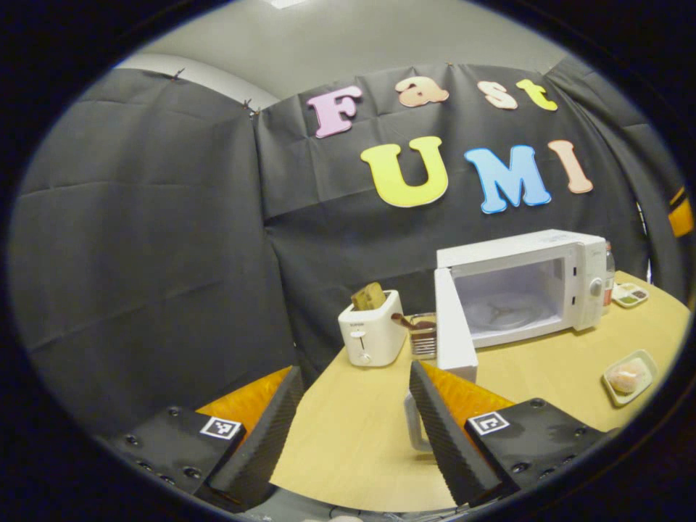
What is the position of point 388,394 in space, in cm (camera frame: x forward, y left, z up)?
(43.3, -8.9, -33.6)

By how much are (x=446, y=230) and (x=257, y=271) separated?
0.768 metres

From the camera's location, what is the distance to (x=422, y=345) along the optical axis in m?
0.551

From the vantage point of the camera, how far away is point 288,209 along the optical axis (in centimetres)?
97.1

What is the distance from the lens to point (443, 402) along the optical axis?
0.087 meters

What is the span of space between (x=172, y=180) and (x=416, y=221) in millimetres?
929

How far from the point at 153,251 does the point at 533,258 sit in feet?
3.280

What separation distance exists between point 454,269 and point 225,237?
760mm

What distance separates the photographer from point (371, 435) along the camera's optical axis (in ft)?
1.016

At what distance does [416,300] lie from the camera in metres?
0.888

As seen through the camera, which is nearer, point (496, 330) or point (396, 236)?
point (496, 330)

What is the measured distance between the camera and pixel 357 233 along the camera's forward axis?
92.2 cm

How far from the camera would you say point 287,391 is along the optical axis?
0.357ft

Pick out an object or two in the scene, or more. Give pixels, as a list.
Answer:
- wire basket (422, 335)
- open microwave door (454, 330)

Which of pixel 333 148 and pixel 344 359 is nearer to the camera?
pixel 344 359

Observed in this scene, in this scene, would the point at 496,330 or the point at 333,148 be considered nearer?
the point at 496,330

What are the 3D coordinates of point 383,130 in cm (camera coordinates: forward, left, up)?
(87.4, -15.4, 65.9)

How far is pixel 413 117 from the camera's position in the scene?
2.734ft
